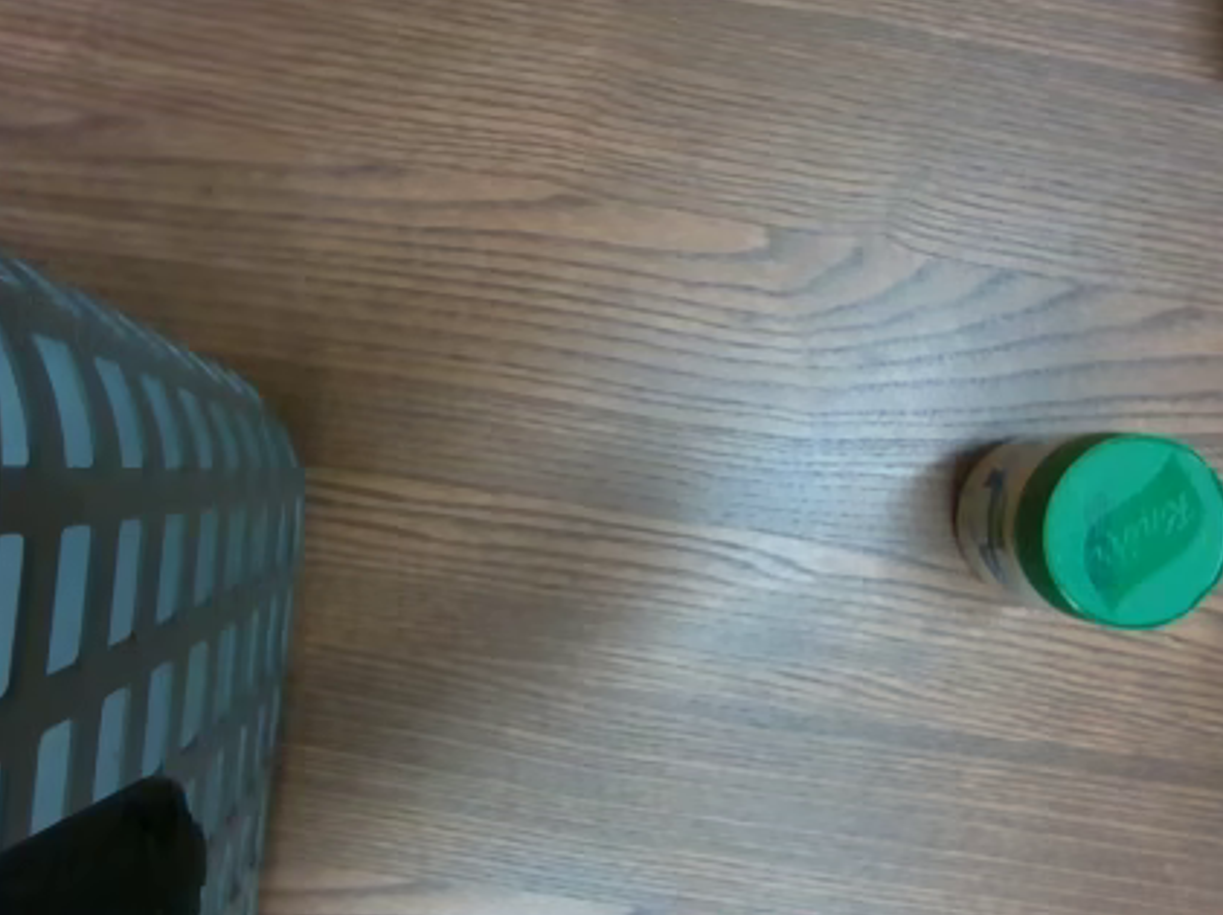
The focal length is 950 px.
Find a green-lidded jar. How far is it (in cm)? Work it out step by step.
Position in the image: (1093, 515)
Endpoints: (1093, 437), (1093, 620)
Span in pixels = 620 - 437 = 183 px
Real span ~ 6.0 cm
Depth = focal length * real span / span in pixels = 950 * 6.0 / 183 = 31.1 cm
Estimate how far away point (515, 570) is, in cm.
38.2
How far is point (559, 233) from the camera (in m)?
0.376
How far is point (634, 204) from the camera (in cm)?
37.7
